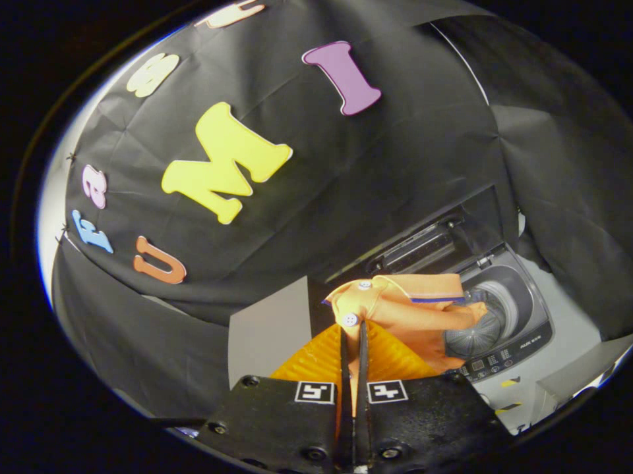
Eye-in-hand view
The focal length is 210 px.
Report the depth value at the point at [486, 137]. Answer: 45 cm
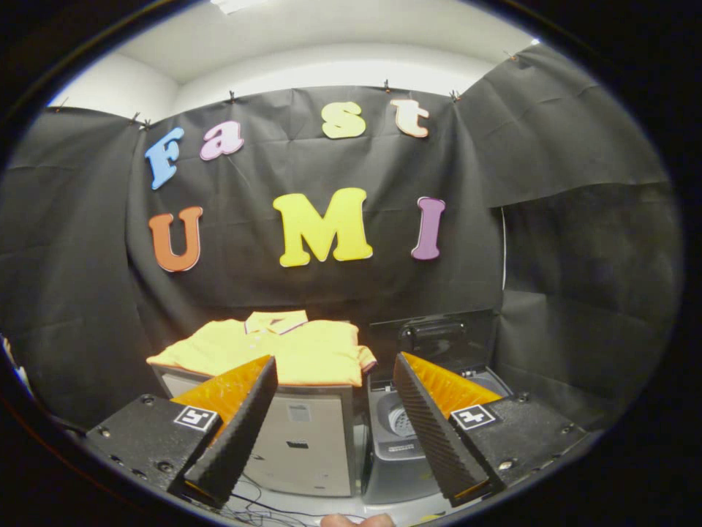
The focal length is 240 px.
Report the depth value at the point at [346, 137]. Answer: 86 cm
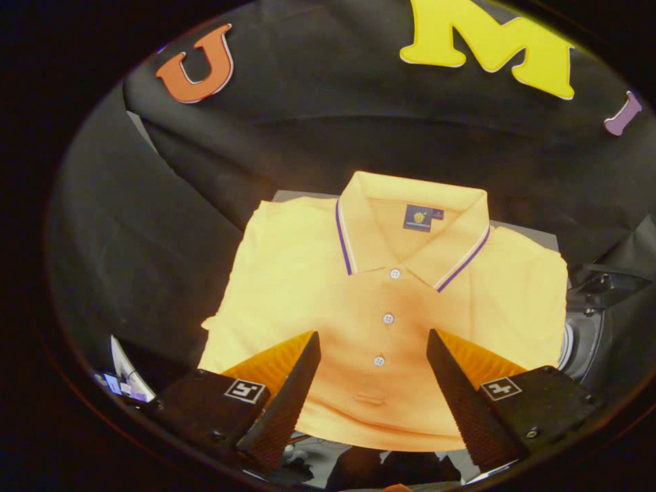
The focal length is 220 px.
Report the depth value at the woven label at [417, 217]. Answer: 20 cm
